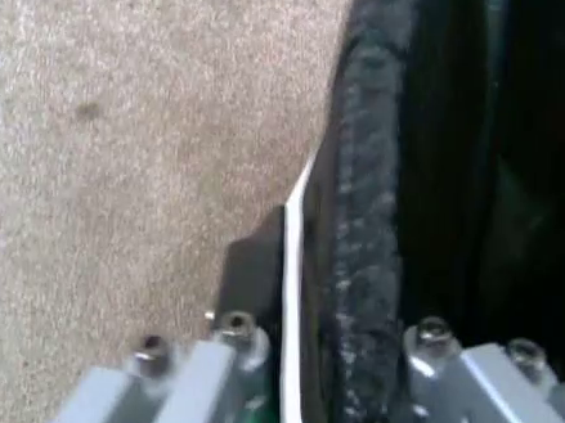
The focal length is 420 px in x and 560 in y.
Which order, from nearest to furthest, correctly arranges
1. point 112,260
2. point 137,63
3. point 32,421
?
1. point 32,421
2. point 112,260
3. point 137,63

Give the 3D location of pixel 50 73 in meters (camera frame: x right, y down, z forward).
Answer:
(-0.183, -0.081, 0.331)

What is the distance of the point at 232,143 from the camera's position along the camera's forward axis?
1.201 feet

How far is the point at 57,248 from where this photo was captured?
303mm

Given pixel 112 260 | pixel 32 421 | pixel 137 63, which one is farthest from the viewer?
pixel 137 63

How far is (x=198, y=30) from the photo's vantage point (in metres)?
0.382

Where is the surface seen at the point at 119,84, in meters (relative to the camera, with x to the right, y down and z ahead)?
(-0.135, -0.079, 0.347)

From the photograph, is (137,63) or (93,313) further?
(137,63)

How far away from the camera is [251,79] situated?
38.7 centimetres

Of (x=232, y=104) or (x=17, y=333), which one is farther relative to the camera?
(x=232, y=104)

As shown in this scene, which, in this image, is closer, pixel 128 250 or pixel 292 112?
pixel 128 250

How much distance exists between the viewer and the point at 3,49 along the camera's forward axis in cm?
32.4

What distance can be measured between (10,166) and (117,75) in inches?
3.83

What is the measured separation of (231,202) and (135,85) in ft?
0.356

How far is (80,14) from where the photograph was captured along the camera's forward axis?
13.78 inches

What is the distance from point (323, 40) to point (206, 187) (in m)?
0.171

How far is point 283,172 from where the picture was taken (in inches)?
14.76

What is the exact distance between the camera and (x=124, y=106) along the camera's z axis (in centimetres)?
34.4

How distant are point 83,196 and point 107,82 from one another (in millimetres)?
76

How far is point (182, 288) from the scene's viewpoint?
0.323 metres

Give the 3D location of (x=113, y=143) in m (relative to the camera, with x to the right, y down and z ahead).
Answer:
(-0.135, -0.041, 0.334)

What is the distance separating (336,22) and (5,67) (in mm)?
298

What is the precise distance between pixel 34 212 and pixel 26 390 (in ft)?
0.311
